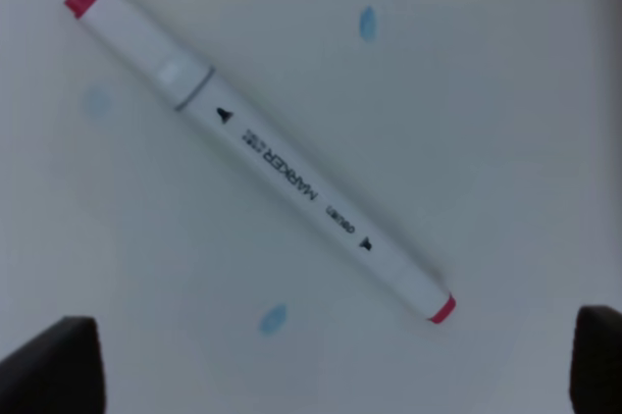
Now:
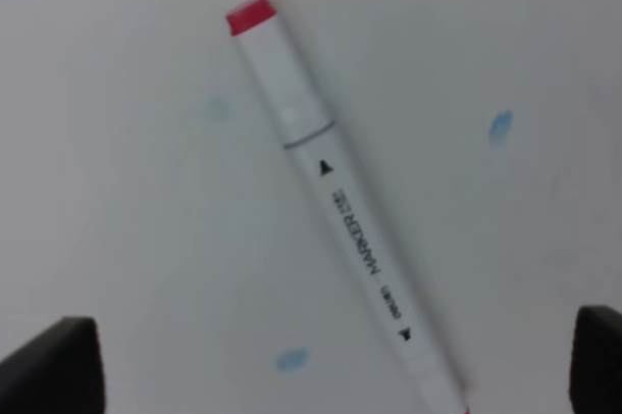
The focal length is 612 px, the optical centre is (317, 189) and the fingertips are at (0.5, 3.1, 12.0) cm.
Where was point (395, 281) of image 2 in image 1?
[336, 199]
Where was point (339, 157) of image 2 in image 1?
[233, 101]
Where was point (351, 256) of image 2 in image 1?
[284, 189]
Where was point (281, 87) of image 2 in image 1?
[147, 50]
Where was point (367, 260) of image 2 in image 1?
[302, 188]
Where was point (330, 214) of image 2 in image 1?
[248, 157]
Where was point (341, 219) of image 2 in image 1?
[260, 157]
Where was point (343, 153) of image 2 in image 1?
[235, 96]
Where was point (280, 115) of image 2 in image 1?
[159, 78]
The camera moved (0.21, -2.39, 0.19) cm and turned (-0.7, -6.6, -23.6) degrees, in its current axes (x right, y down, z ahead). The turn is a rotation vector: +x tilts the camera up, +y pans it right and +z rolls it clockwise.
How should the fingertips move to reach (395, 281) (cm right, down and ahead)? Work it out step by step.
Match in image 1: (336, 199)
Lens distortion: small
Corrected for the turn = (336, 199) rotated by (0.7, 6.6, 23.6) degrees = (401, 213)
Parallax in y = 213 - 281 = -68 px
Pixels from centre = 213 - 189 = 24 px
Depth = (focal length * move down - pixels from centre * move ahead) / parallax = (612 * (-2.39) - 24 * 0.19) / (-68) = (-1462.68 - 4.56) / (-68) = -1467.24 / (-68) = 21.6 cm
Right of the camera = (x - centre x) * depth / focal length = (395 - 317) * 21.6 / 612 = 2.8 cm
Down from the camera = (y - centre y) * depth / focal length = (281 - 189) * 21.6 / 612 = 3.2 cm
From the fingertips = (right, down, depth) - fingertips = (2.8, 3.2, 21.6) - (0.5, 3.1, 12.0) = (2.3, 0.1, 9.6) cm
Would the fingertips close on that exact spot? no
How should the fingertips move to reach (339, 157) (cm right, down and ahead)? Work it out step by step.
Match in image 1: (233, 101)
Lens distortion: small
Corrected for the turn = (233, 101) rotated by (0.7, 6.6, 23.6) degrees = (345, 82)
Parallax in y = 82 - 157 = -75 px
Pixels from centre = 82 - 189 = -107 px
Depth = (focal length * move down - pixels from centre * move ahead) / parallax = (612 * (-2.39) - (-107) * 0.19) / (-75) = (-1462.68 - (-20.33)) / (-75) = -1442.35 / (-75) = 19.2 cm
Right of the camera = (x - centre x) * depth / focal length = (339 - 317) * 19.2 / 612 = 0.7 cm
Down from the camera = (y - centre y) * depth / focal length = (157 - 189) * 19.2 / 612 = -1.0 cm
From the fingertips = (right, down, depth) - fingertips = (0.7, -1.0, 19.2) - (0.5, 3.1, 12.0) = (0.2, -4.1, 7.2) cm
Would the fingertips close on that exact spot? no
